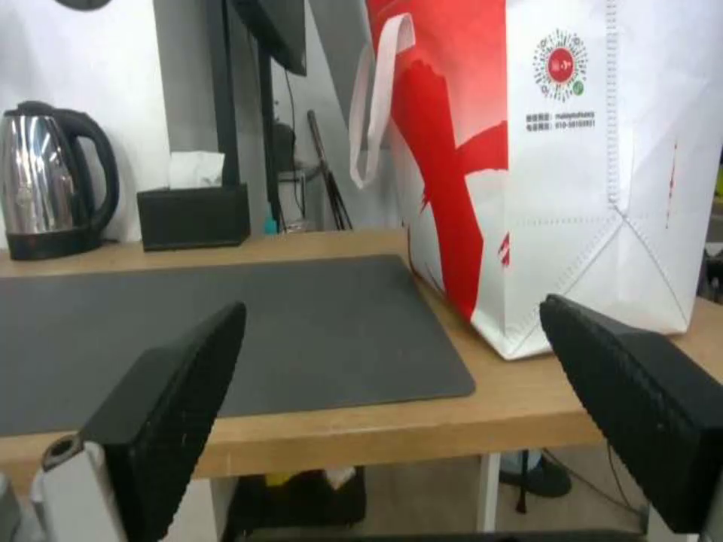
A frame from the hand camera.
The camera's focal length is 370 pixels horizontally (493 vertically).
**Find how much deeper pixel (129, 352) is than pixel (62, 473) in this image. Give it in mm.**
285

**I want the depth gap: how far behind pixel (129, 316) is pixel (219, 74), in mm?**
408

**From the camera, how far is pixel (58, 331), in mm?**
394

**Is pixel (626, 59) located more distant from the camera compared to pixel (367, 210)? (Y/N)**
N

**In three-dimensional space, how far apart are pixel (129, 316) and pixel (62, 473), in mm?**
428

